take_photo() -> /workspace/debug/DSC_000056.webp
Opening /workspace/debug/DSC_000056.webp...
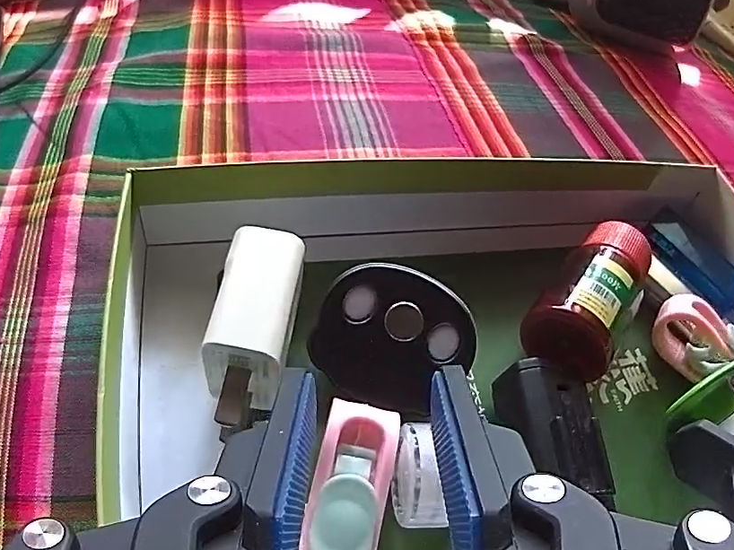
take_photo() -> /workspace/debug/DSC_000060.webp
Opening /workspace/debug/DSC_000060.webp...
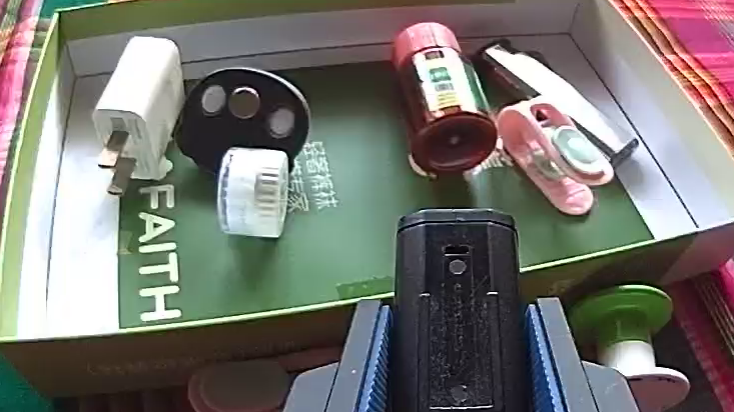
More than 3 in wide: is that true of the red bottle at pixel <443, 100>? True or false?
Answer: false
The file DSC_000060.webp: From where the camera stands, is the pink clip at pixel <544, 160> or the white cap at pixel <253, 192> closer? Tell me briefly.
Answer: The white cap is closer to the camera.
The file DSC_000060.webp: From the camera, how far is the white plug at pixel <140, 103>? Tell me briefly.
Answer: The white plug at pixel <140, 103> sits about 7.1 in away.
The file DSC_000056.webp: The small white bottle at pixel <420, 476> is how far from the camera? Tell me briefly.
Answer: About 4.8 in.
